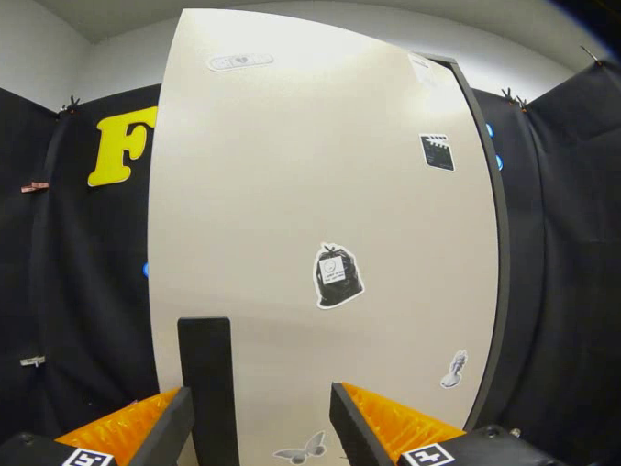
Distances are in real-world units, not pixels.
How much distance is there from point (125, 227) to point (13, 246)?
1.333 ft

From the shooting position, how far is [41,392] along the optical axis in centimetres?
53.0

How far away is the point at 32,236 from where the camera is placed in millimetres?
660

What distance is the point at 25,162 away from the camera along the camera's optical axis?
0.642m

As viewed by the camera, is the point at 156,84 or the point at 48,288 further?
the point at 156,84

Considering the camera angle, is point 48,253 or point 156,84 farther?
point 156,84

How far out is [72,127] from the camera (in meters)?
0.783

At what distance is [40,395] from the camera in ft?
1.709

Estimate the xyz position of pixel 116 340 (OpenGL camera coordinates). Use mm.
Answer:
(-552, -351, -683)

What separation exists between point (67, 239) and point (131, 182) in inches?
11.92

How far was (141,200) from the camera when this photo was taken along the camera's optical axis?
0.754 m

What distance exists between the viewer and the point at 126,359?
2.218 ft

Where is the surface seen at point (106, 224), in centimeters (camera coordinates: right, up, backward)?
(-59.2, 4.5, -74.0)

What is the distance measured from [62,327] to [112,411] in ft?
1.186

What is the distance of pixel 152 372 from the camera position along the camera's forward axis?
0.675m

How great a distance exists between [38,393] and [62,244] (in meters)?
0.595
